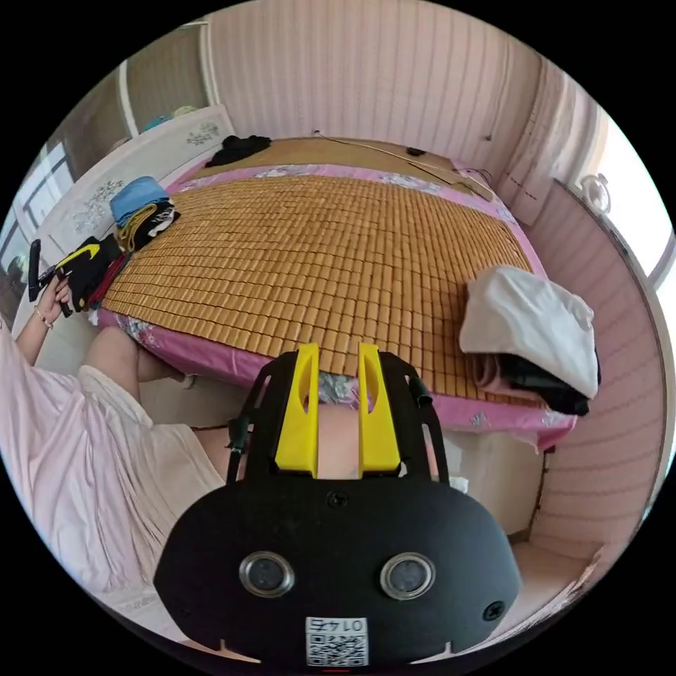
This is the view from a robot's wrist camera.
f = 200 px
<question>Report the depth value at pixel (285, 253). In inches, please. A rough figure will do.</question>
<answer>17 inches.</answer>
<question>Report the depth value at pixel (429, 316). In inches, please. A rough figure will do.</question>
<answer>14 inches.</answer>
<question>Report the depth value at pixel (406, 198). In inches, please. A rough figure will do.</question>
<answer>23 inches.</answer>
